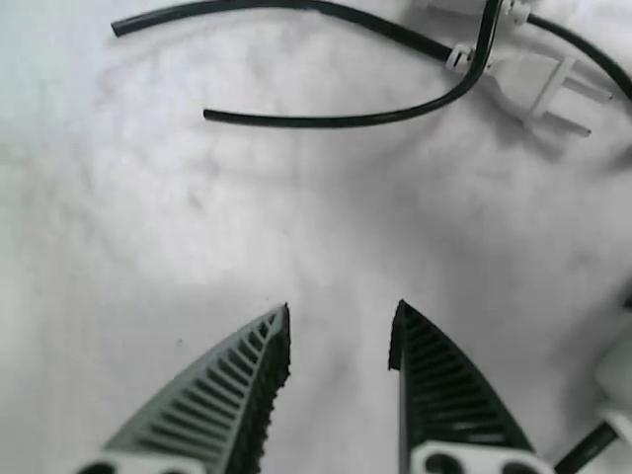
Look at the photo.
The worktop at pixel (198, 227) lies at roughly 13.5 cm from the camera.
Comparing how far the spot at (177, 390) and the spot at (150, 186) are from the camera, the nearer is the spot at (177, 390).
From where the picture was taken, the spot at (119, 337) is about 13.0 cm away.
